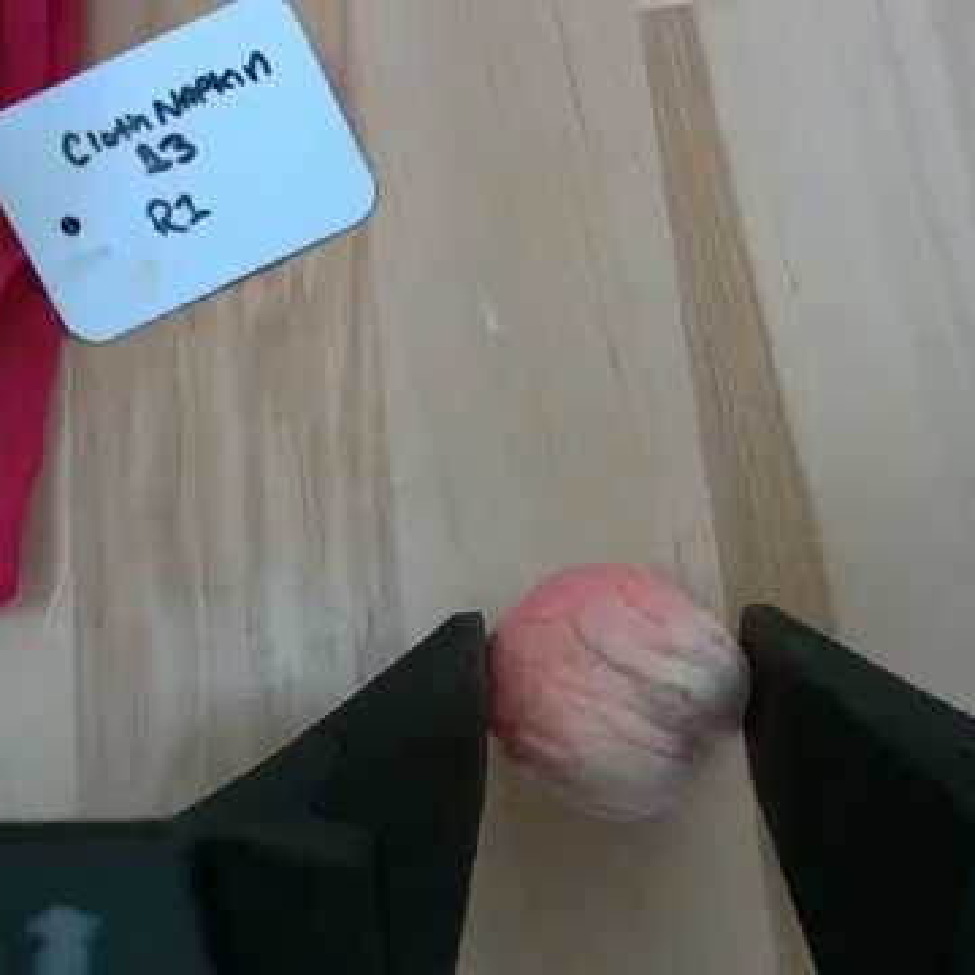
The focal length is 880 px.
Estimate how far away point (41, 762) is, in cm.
11.9
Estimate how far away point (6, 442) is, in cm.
12.4
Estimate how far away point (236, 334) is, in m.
0.129
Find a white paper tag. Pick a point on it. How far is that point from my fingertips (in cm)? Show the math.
Where the fingertips would meet: pixel (609, 649), depth ≈ 11.0 cm
White paper tag: pixel (174, 166), depth ≈ 12.8 cm
Ahead = object depth − fingertip depth = 12.8 − 11.0 = 1.8 cm
Right of the fingertips ≈ -6.2 cm
Down from the fingertips ≈ -6.8 cm
Distance = √(ahead² + right² + down²) = √(1.8² + (-6.2)² + (-6.8)²) = 9.4 cm
